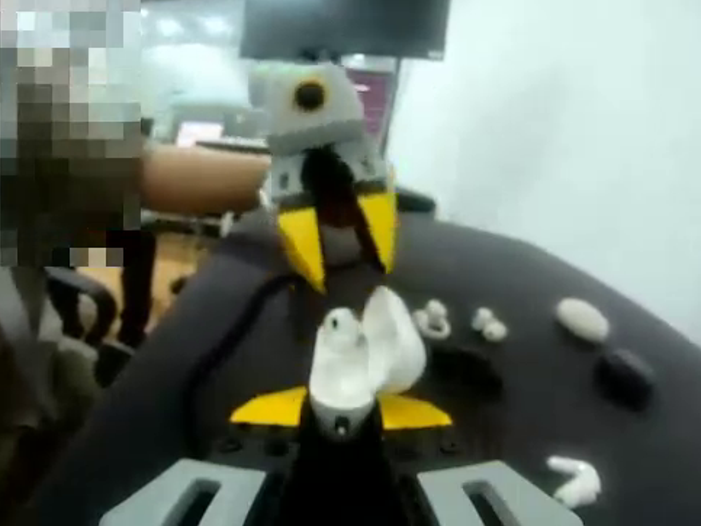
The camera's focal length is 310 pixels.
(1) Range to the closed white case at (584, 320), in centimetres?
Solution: That's 21.7 centimetres.
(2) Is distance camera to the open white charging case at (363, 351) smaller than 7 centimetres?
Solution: No.
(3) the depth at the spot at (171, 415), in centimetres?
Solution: Maybe 9.6 centimetres.
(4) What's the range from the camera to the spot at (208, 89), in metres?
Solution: It's about 1.983 metres away.
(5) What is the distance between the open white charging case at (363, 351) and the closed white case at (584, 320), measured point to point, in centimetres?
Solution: Close to 23.6 centimetres.
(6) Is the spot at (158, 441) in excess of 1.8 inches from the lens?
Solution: Yes.
